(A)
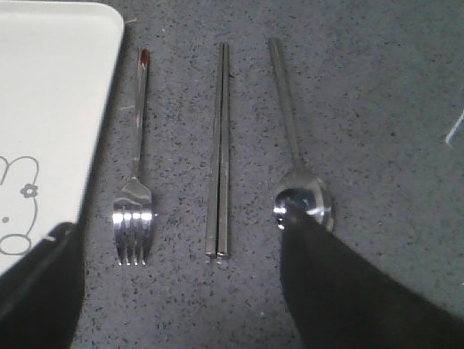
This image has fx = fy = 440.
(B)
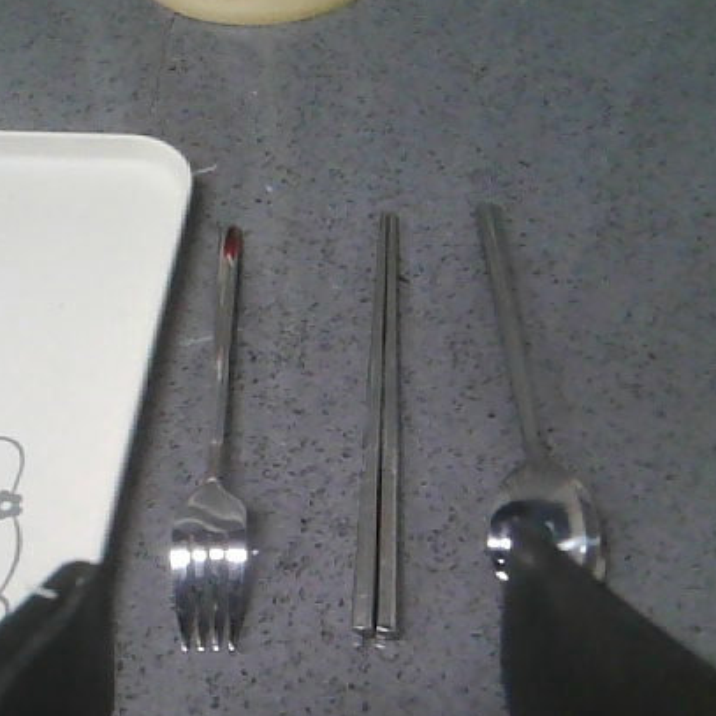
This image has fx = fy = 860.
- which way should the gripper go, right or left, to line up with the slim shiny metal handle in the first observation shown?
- Left.
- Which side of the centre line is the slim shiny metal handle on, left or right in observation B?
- Left.
